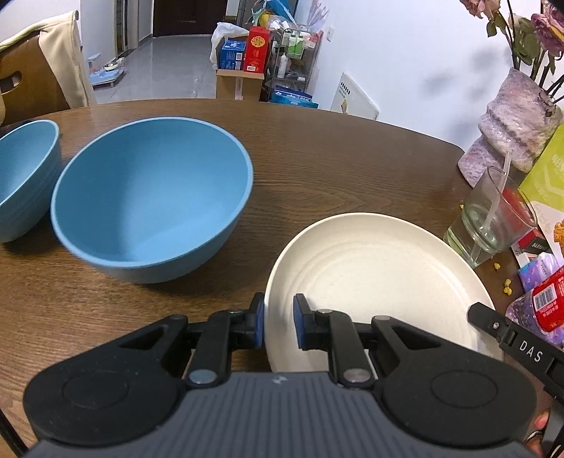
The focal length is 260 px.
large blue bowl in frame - Yes.
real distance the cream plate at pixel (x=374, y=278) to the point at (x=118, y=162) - 23.9 centimetres.
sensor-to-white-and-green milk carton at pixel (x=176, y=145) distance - Not in the image.
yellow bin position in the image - Can't see any yellow bin.
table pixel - (x=335, y=159)
